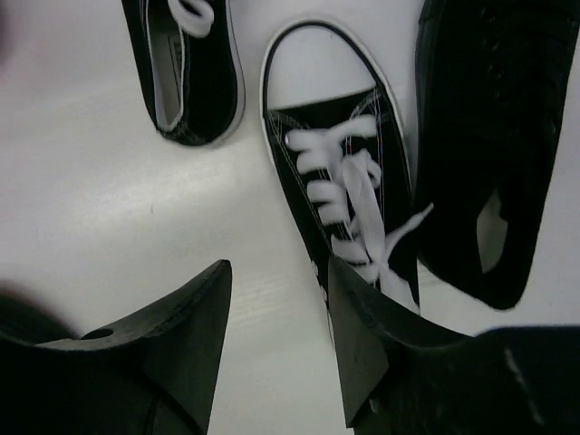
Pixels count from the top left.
Were the sneaker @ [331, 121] swapped with the shoe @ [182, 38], would the sneaker move toward the right side of the frame?
No
Suppose the picture is shown in a mirror. Does the shoe then appear on the right?
Yes
If y coordinates were measured upward from the bottom edge of the photo, which of the sneaker or the shoe would have the smaller y?
The sneaker
